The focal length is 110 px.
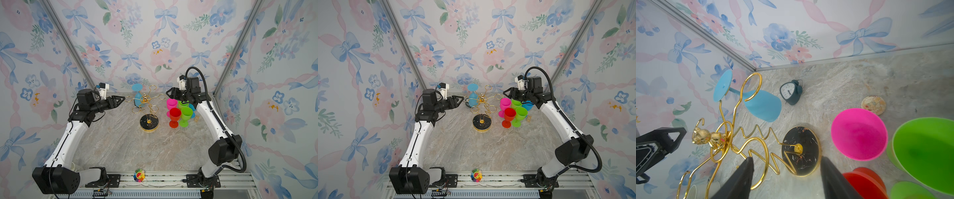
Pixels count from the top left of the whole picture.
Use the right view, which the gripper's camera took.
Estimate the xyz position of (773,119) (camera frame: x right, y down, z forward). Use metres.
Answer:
(-0.037, 0.052, 0.312)

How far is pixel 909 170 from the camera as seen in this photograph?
0.156 meters

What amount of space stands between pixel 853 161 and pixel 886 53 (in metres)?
0.332

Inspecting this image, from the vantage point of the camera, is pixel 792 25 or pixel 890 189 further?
pixel 792 25

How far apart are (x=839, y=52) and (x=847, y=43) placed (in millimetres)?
46

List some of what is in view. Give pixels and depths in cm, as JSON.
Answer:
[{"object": "mottled round disc", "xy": [874, 105], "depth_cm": 32.0}]

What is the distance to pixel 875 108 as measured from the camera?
1.035 ft

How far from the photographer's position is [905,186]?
0.244 m

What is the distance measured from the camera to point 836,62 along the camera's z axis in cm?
44.6

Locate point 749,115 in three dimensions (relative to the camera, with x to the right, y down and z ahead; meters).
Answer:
(-0.223, 0.087, 0.672)

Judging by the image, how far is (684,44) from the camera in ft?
1.851

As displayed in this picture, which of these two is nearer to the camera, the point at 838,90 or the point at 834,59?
the point at 838,90

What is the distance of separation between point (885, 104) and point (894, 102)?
0.020 meters

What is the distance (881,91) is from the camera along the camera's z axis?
0.326 metres

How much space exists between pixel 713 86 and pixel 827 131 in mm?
677

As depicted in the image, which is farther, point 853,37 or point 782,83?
point 782,83

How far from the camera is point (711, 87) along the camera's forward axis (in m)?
0.669

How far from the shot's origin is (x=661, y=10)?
19.48 inches
